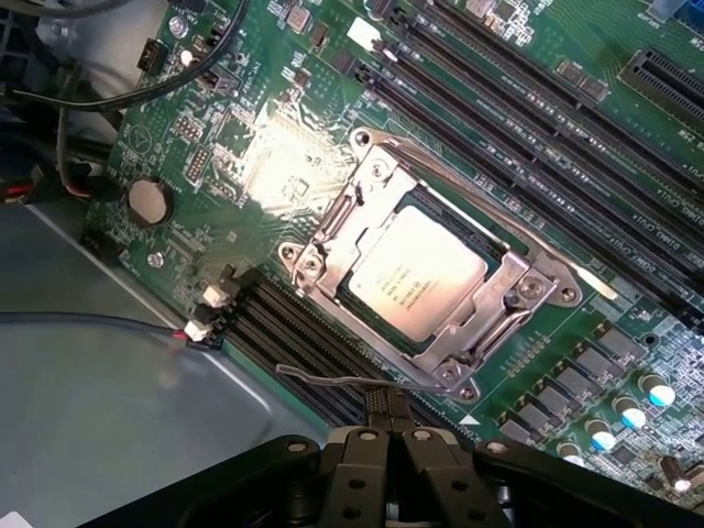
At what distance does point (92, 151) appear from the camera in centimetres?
20.8

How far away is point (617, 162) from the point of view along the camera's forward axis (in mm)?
138

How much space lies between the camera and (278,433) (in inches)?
7.46

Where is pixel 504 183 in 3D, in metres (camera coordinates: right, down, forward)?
(0.052, -0.029, 0.146)

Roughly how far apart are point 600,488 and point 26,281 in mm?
206

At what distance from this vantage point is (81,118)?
0.705 ft

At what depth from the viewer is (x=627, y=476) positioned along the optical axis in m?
0.17

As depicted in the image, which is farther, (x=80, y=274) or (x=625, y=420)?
(x=80, y=274)

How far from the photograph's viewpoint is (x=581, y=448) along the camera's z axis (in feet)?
0.55

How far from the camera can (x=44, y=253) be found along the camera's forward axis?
0.629ft

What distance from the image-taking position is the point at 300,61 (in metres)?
0.16

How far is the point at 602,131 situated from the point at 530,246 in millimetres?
43

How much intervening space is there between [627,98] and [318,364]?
14.9 centimetres

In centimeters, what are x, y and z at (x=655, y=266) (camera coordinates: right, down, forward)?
(10.1, -0.1, 14.3)

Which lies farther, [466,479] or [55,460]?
[55,460]

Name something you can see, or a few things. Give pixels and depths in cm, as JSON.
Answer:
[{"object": "metal retention bracket", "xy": [330, 238], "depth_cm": 16.9}]

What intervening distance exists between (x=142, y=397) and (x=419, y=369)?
0.356ft

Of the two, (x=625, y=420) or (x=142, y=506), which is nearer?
(x=142, y=506)
